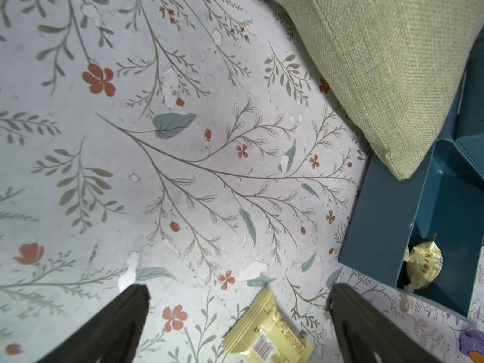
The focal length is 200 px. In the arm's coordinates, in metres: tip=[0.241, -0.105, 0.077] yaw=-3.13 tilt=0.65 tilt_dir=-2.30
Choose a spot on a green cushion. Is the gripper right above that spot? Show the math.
Green cushion: at (390, 49)
Going straight down, the gripper lands at: (202, 248)
Offset right in the image: about 0.096 m
Offset up in the image: about 0.127 m
Image right, in the arm's axes = (cos(yaw), sin(yaw)) = (cos(-3.13), sin(-3.13)) = (-1.000, -0.012)
Image up, in the arm's axes = (-sin(yaw), cos(yaw)) = (0.012, -1.000)
Move = offset right * image right + offset up * image up = 0.096 * (-1.000, -0.012) + 0.127 * (0.012, -1.000) = (-0.094, -0.128) m
Goal = tip + move = (0.241, -0.105) + (-0.094, -0.128) = (0.147, -0.233) m
Length of the move = sqrt((-0.094)^2 + (-0.128)^2) = 0.159 m
Lined up (within 0.02 m)? 0.159 >= 0.02, so no
